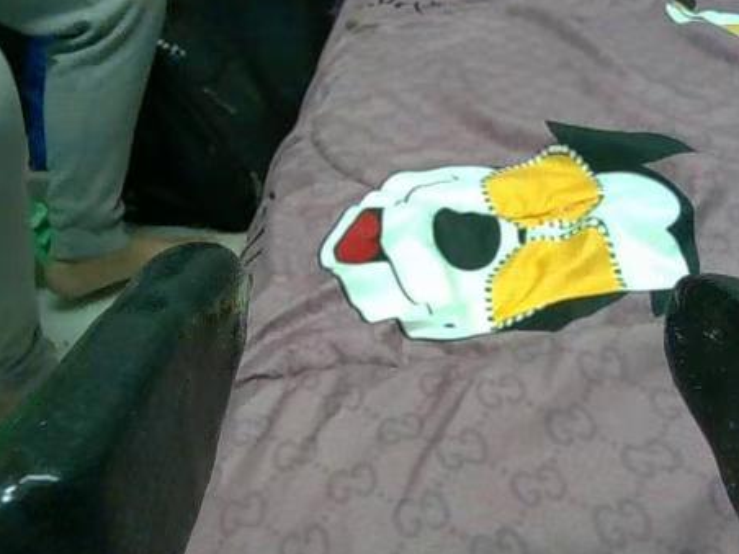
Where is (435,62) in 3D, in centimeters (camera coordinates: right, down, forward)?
(5.5, -17.8, 54.4)

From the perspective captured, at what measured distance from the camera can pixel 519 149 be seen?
417 mm

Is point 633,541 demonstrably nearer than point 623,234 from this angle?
Yes

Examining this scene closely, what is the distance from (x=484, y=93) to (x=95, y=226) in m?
0.66

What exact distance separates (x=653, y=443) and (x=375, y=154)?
276mm

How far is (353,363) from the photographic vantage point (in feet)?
0.88

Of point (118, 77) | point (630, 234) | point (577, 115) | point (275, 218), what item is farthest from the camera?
point (118, 77)

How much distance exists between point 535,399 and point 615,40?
1.471 ft

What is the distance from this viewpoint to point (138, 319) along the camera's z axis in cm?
7.5

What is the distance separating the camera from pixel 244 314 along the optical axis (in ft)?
0.34

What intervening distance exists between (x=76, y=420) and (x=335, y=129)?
424mm

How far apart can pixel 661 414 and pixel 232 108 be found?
95.9cm

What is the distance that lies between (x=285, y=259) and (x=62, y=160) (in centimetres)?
67.7

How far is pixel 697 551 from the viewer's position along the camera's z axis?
186mm

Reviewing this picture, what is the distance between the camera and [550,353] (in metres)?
0.24

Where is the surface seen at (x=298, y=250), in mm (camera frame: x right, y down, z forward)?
(-37, -14, 354)

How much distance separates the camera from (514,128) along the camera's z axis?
42.9 centimetres

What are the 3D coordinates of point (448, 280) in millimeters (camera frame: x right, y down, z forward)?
(38, 1, 320)

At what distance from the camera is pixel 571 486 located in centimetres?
20.1

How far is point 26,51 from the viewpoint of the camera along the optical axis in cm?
91.9

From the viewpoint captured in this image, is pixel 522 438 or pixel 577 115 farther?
pixel 577 115

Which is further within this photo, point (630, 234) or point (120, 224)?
point (120, 224)

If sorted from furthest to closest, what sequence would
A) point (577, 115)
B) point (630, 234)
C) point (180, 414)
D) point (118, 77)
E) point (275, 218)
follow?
point (118, 77) → point (577, 115) → point (275, 218) → point (630, 234) → point (180, 414)
